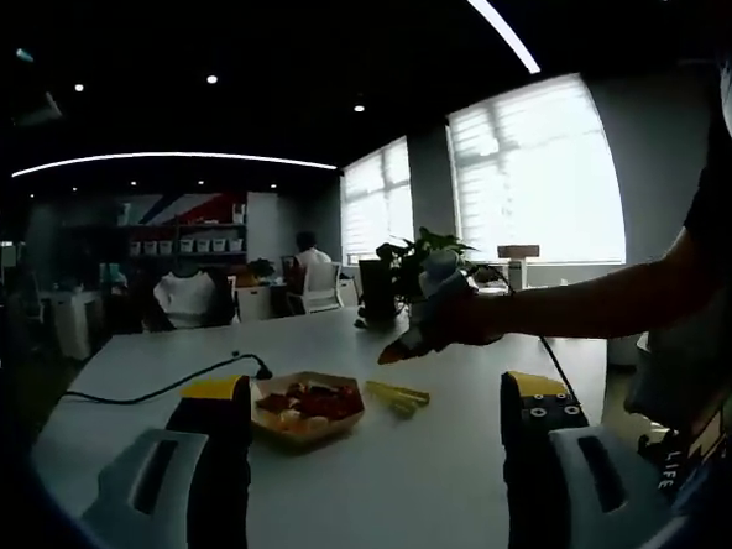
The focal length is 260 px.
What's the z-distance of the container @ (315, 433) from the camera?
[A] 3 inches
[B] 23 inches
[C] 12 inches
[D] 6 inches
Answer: C
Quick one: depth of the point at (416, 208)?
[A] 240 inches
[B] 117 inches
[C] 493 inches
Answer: B
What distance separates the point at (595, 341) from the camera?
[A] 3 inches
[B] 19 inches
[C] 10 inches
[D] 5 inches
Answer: B
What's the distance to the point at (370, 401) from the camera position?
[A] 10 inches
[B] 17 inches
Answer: B
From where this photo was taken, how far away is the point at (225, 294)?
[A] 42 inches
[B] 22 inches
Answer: A
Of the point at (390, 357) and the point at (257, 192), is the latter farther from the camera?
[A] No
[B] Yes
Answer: B
